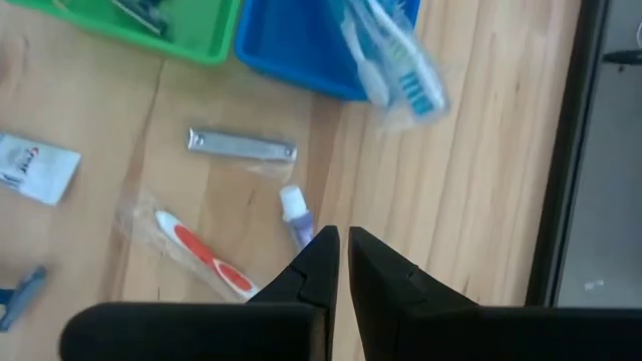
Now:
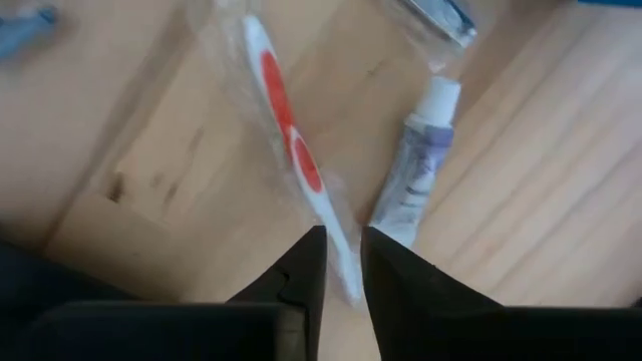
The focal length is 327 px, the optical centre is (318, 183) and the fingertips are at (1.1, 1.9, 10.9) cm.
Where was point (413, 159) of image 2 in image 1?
[298, 240]
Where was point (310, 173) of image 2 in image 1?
[238, 281]
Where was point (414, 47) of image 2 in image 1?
[266, 176]
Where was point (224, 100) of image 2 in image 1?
[164, 266]
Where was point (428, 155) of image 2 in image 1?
[303, 235]
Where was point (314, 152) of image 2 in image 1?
[237, 265]
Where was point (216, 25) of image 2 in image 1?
[138, 227]
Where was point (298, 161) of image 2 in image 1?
[227, 278]
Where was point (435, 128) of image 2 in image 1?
[297, 218]
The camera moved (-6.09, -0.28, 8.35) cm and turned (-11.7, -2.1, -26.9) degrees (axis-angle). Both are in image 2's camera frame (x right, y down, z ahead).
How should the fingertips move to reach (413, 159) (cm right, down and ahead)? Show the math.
Match in image 1: (298, 240)
Lens distortion: small
Corrected for the turn = (298, 240) rotated by (11.7, 2.1, 26.9) degrees = (302, 163)
Disparity in x = 302 − 413 = -111 px
Pixels from centre = 302 − 318 = -16 px
Depth = (focal length × move right − pixels from centre × move ahead) / disparity = (327 × (-6.09) − (-16) × 8.35) / (-111) = (-1991.43 − (-133.6)) / (-111) = -1857.83 / (-111) = 16.7 cm
Right of the camera = (x − centre x) × depth / focal length = (413 − 318) × 16.7 / 327 = 4.9 cm
Down from the camera = (y − centre y) × depth / focal length = (159 − 183) × 16.7 / 327 = -1.2 cm
From the fingertips = (right, down, depth) − fingertips = (4.9, -1.2, 16.7) − (1.1, 1.9, 10.9) = (3.8, -3.1, 5.8) cm
Would closing now pinch that exact spot? no
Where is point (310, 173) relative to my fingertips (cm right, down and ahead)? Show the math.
Match in image 1: (238, 281)
Lens distortion: small
Corrected for the turn = (238, 281) rotated by (11.7, 2.1, 26.9) degrees = (233, 172)
Disparity in x = 233 − 310 = -77 px
Pixels from centre = 233 − 318 = -85 px
Depth = (focal length × move right − pixels from centre × move ahead) / disparity = (327 × (-6.09) − (-85) × 8.35) / (-77) = (-1991.43 − (-709.75)) / (-77) = -1281.68 / (-77) = 16.6 cm
Right of the camera = (x − centre x) × depth / focal length = (310 − 318) × 16.6 / 327 = -0.4 cm
Down from the camera = (y − centre y) × depth / focal length = (173 − 183) × 16.6 / 327 = -0.5 cm
From the fingertips = (right, down, depth) − fingertips = (-0.4, -0.5, 16.6) − (1.1, 1.9, 10.9) = (-1.5, -2.4, 5.7) cm
Would closing now pinch that exact spot? no
